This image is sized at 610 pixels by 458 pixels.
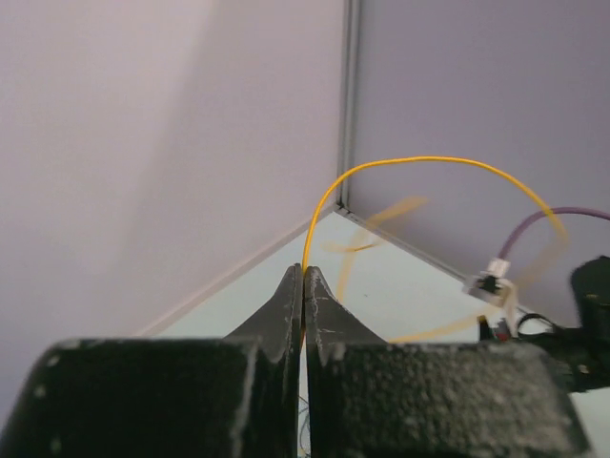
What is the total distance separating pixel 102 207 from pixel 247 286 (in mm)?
341

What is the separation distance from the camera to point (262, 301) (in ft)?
2.54

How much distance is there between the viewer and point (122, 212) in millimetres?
587

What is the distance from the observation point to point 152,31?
49.9 cm

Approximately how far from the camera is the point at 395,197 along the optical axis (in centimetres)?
93.2

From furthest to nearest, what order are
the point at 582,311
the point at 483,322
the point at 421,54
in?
1. the point at 421,54
2. the point at 483,322
3. the point at 582,311

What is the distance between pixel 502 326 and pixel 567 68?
43.2cm

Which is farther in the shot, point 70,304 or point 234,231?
point 234,231

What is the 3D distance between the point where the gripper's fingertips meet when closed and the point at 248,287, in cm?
67.2

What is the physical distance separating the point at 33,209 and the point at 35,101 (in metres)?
0.14

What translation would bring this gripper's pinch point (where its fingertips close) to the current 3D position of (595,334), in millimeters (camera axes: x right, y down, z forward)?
(251, 71, 171)

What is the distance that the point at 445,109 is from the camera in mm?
733

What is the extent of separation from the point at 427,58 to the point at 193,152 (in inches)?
18.60

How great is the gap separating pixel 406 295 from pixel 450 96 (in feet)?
1.33

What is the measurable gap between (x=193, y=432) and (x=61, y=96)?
1.809 feet

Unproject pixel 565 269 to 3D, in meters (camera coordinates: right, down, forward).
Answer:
(0.501, 0.073, 0.717)

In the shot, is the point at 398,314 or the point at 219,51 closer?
the point at 219,51

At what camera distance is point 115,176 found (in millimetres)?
553

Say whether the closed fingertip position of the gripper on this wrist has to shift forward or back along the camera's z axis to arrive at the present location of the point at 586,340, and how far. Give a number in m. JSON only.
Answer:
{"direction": "forward", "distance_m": 0.185}

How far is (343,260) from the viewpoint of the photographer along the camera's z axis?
862 millimetres

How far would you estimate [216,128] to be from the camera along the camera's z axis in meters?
0.65

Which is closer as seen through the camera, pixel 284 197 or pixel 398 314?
pixel 398 314

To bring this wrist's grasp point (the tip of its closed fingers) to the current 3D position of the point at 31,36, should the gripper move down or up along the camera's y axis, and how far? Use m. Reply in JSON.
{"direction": "up", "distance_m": 0.235}

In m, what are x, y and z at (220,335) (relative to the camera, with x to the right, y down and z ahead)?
(-0.168, 0.198, 0.714)

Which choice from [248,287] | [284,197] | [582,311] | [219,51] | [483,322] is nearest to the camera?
[582,311]

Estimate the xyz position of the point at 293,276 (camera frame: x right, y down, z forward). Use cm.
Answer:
(-0.5, 1.6, 13.3)

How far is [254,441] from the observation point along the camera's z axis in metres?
0.04
